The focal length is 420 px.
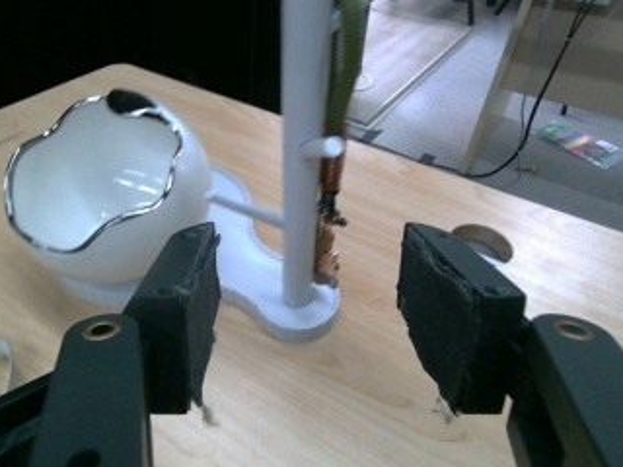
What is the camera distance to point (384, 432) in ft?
0.798

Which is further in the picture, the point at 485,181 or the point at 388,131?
the point at 388,131

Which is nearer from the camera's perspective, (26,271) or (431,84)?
(26,271)

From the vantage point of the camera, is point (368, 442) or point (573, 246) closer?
point (368, 442)

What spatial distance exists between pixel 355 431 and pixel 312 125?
0.558ft

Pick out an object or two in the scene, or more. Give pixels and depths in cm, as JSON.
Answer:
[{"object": "bowl", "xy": [102, 195], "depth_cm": 31.8}]

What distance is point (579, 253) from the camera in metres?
0.362

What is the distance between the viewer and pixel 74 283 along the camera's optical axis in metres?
0.290

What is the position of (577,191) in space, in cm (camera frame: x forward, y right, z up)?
(157.8, 93.7, 14.9)

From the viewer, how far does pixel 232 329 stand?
0.932ft

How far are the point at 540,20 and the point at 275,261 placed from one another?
1.255 m

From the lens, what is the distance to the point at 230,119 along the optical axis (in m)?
0.491

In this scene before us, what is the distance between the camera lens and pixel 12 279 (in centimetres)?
30.1

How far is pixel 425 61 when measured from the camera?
7.737ft

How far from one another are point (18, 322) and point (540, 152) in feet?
6.154

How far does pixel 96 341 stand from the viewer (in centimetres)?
6.1

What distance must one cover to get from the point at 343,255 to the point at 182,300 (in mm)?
277

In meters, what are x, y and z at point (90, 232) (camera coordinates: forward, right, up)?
(0.312, -0.170, 0.001)
